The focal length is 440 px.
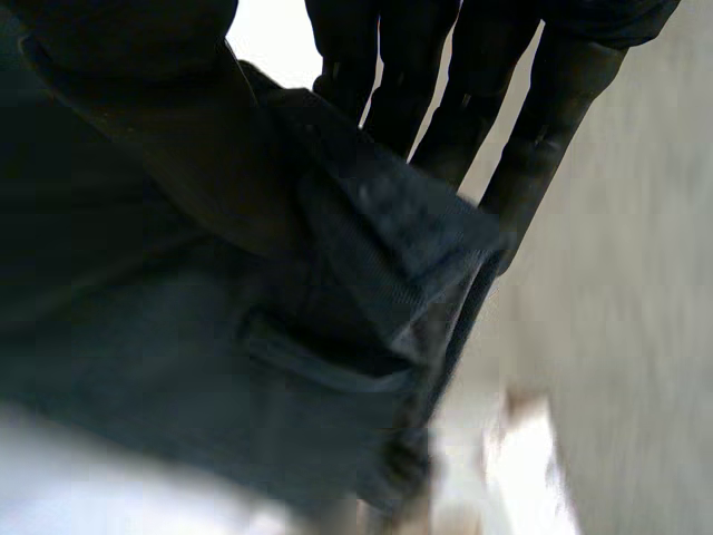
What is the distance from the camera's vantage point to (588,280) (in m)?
0.575

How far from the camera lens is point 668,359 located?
0.542 meters

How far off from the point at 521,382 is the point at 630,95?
1.319ft

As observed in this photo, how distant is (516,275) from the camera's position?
2.006 feet

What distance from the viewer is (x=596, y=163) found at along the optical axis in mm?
567

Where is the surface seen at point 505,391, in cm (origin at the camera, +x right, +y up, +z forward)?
(19.7, -16.5, 56.5)

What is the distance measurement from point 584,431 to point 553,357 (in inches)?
4.16

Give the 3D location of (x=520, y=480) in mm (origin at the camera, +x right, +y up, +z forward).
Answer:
(181, -234, 469)

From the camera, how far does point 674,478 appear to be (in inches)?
21.41

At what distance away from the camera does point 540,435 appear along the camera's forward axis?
48.8 centimetres

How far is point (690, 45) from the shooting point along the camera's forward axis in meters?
0.523

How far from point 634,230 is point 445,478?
0.386 metres

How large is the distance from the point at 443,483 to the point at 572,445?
21.9 centimetres

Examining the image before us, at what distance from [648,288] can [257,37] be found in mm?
544

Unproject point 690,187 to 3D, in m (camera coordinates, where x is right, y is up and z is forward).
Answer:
(0.410, 0.092, 0.527)

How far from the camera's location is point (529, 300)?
23.85 inches

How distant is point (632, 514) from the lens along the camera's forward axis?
56.4 centimetres

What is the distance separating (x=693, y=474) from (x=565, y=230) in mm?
337
